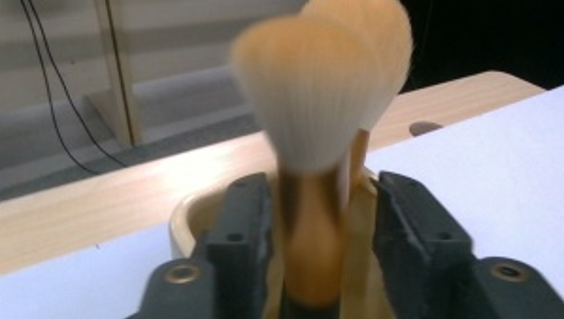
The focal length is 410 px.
* **the spot at (212, 14)-the spot at (246, 282) closer to camera:** spot at (246, 282)
* **the spot at (515, 197) distance to camera (m):** 0.3
* **estimated 3D distance, the spot at (212, 14) to the spot at (246, 282) (m):** 1.5
* **the spot at (129, 148) depth value (m):** 1.5
